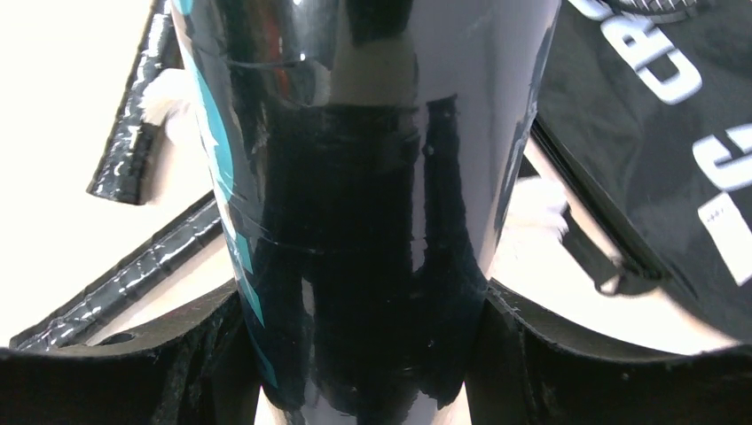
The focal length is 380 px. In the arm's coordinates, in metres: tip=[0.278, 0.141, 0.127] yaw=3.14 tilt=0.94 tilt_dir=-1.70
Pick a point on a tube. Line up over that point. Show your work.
Tube: pixel (366, 95)
Spot straight below the gripper: (366, 267)
Offset right in the image ~ -0.014 m
Offset up in the image ~ 0.034 m
Image right, in the arm's axes = (cos(yaw), sin(yaw)) = (cos(3.14), sin(3.14)) = (-1.000, 0.002)
Image up, in the arm's axes = (-sin(yaw), cos(yaw)) = (-0.002, -1.000)
Move = offset right * image right + offset up * image up = -0.014 * (-1.000, 0.002) + 0.034 * (-0.002, -1.000) = (0.014, -0.034) m
Target = tip + move = (0.278, 0.141) + (0.014, -0.034) = (0.292, 0.107) m
Distance to move = sqrt(0.014**2 + (-0.034)**2) = 0.037 m
Already lined up (within 0.02 m)? 0.037 >= 0.02, so no
